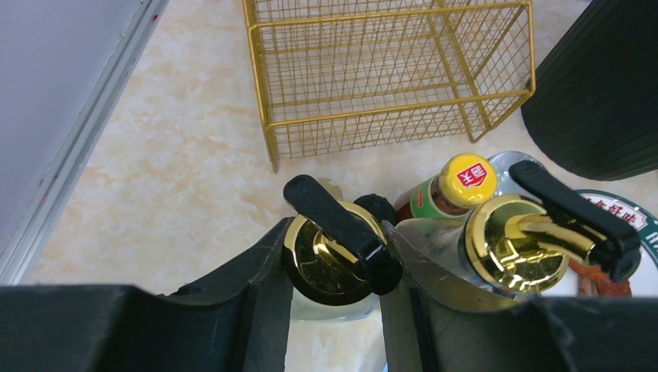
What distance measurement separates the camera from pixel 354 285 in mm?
110

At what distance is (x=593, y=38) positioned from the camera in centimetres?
32.3

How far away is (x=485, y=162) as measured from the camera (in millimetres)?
203

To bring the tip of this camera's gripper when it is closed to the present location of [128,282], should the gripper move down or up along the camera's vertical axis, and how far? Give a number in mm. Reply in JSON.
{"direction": "down", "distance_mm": 81}

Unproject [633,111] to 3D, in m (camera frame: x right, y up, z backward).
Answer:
(0.280, 0.069, -0.310)

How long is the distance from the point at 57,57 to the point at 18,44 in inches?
1.89

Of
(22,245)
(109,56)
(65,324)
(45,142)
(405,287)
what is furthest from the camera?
(109,56)

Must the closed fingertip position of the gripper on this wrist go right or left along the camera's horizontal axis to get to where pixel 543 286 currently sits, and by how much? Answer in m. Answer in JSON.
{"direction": "right", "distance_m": 0.070}

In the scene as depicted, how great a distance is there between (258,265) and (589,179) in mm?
477

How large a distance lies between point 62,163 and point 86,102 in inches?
3.58

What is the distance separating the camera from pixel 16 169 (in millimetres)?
384

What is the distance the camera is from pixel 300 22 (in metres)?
0.271

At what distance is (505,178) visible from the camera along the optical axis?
0.245 meters

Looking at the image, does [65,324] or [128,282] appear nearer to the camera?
[65,324]

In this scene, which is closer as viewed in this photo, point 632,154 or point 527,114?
point 632,154

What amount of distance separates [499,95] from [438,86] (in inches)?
5.59

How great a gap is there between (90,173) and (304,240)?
379mm

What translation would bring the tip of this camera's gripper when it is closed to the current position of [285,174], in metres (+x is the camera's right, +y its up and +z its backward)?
(-0.057, 0.033, -0.247)

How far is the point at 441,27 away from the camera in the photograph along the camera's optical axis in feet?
1.565

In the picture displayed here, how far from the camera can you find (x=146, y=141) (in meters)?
0.397

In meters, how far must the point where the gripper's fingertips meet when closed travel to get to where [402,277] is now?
0.063

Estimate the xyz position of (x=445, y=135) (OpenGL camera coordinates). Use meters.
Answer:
(0.140, 0.065, -0.425)

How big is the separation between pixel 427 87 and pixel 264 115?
254 mm

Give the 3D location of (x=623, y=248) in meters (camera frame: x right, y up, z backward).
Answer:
(0.069, -0.015, -0.079)

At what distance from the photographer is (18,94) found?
0.368 metres

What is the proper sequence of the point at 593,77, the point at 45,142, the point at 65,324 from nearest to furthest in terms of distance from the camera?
the point at 65,324
the point at 593,77
the point at 45,142

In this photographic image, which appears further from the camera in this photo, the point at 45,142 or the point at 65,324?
the point at 45,142
